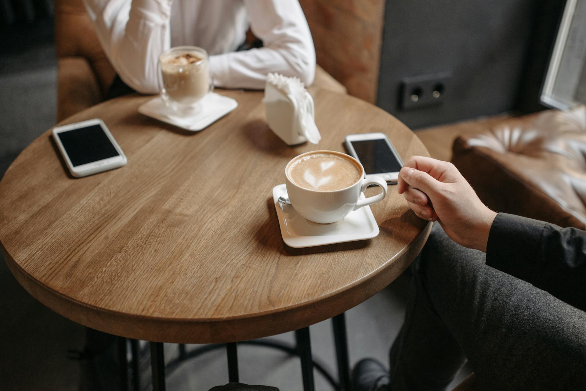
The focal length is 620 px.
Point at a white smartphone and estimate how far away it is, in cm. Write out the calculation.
Position in the image: (88, 147)
Opposite edges: (52, 132), (125, 163)
Size in the image = sqrt((125 - 52)^2 + (163 - 132)^2) = 79 px
Real size ≈ 11.7 cm
Depth = focal length * real size / size in the image = 620 * 11.7 / 79 = 91.8 cm
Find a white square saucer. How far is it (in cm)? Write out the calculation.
Position in the image: (318, 231)
Opposite edges: (277, 217), (378, 232)
Size in the image = sqrt((378 - 277)^2 + (232 - 217)^2) = 102 px
Real size ≈ 12.6 cm
Depth = focal length * real size / size in the image = 620 * 12.6 / 102 = 76.6 cm
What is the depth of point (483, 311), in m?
0.833
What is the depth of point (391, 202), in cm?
82.8
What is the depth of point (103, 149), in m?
0.922
